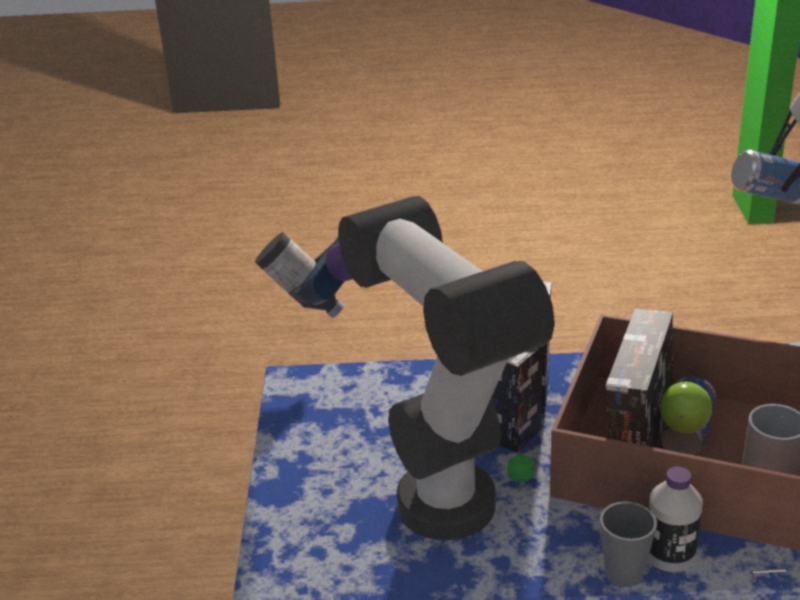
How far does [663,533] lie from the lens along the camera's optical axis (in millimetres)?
1486

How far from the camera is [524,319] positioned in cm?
130.5

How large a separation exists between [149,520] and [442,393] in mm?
1517

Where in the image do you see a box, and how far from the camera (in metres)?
(641,379), 1.597 metres

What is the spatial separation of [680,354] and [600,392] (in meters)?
0.138

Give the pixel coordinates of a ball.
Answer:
(520, 468)

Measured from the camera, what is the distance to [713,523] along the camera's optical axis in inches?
61.57

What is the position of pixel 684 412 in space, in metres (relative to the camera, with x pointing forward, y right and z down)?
(1.608, 0.393, 0.155)

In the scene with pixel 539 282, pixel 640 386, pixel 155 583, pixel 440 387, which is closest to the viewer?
pixel 539 282

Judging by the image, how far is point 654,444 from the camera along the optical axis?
1.679m

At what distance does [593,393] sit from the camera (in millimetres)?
1836

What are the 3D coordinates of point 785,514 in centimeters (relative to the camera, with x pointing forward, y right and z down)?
(151.3, 50.0, 27.8)

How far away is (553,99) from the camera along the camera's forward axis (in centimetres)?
473.1

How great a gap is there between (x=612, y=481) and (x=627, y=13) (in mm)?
4356

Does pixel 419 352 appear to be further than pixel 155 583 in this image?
Yes

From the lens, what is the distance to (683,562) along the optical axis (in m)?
1.507

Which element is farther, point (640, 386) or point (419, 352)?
point (419, 352)

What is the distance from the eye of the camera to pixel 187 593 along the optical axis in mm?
2545

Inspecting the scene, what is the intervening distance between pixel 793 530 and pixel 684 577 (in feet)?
0.519
